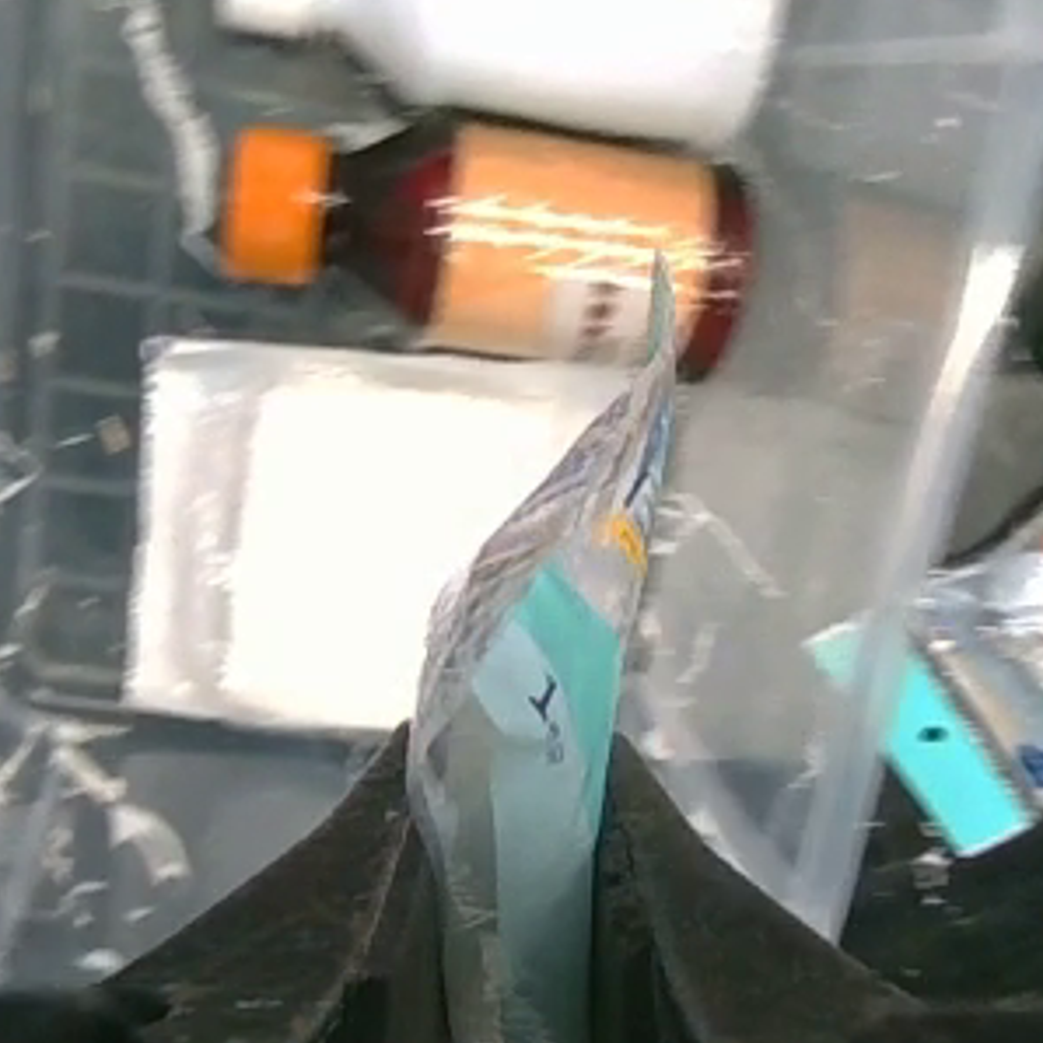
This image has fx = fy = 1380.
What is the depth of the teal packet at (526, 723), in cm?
11.3
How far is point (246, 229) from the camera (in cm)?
25.4
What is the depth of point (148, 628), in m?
0.307
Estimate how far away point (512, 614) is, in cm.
10.4
